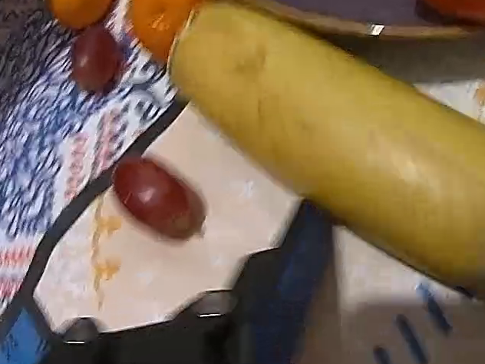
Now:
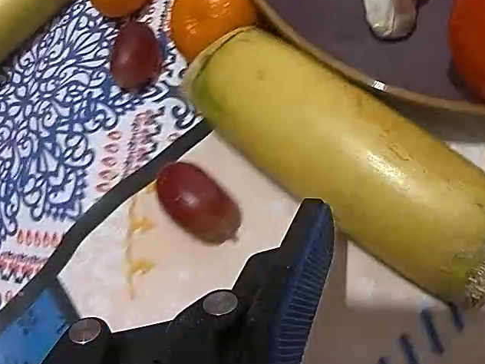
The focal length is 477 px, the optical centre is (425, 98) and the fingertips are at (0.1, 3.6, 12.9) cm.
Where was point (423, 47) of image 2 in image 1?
out of view
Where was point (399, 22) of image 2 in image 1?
out of view
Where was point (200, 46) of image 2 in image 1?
[170, 39]
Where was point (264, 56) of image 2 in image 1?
[227, 29]
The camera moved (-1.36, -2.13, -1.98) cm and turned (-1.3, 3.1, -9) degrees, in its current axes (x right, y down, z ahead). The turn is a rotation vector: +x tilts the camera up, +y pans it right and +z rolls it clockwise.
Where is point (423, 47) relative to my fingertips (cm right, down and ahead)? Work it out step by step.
Same point in image 1: out of view, so can't triangulate
Estimated depth ≈ 16.2 cm
Right of the camera = (x − centre x) × depth / focal length = (423 − 425) × 16.2 / 477 = -0.1 cm
Down from the camera = (y − centre y) × depth / focal length = (47 − 98) × 16.2 / 477 = -1.7 cm
From the fingertips = (right, down, depth) − fingertips = (-0.1, -1.7, 16.2) − (0.1, 3.6, 12.9) = (-0.2, -5.3, 3.3) cm
Between the fingers? no
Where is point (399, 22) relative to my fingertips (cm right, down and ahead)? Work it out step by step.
Same point in image 1: out of view, so can't triangulate
Estimated depth ≈ 15.7 cm
Right of the camera = (x − centre x) × depth / focal length = (399 − 425) × 15.7 / 477 = -0.9 cm
Down from the camera = (y − centre y) × depth / focal length = (22 − 98) × 15.7 / 477 = -2.5 cm
From the fingertips = (right, down, depth) − fingertips = (-0.9, -2.5, 15.7) − (0.1, 3.6, 12.9) = (-1.0, -6.1, 2.8) cm
Between the fingers? no
